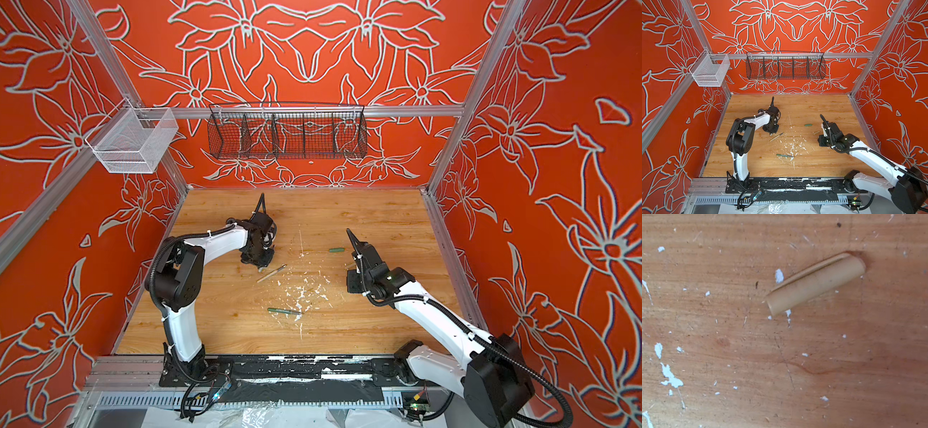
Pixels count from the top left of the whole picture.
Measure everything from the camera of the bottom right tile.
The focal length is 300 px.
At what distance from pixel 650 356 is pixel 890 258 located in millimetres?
163

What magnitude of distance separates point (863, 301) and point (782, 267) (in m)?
0.053

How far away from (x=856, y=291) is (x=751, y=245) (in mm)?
72

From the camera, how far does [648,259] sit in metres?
0.206

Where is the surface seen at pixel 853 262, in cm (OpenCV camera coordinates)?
(3.7, -3.0, 18.0)

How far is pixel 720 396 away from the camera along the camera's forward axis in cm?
18.4

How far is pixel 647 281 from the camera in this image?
20.4cm

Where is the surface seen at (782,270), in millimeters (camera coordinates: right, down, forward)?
(-3, -29, 194)

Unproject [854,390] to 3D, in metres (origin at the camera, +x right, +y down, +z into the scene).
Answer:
(0.039, 0.039, 0.177)

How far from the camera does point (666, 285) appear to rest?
0.202 m

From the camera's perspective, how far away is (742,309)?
193mm

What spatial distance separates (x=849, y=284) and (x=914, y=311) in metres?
0.039

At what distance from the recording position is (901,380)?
0.176m

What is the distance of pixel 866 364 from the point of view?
17.9cm

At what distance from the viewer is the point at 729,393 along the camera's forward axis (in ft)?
0.604

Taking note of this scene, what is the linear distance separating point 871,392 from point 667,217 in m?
0.173

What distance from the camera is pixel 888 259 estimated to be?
0.618 ft
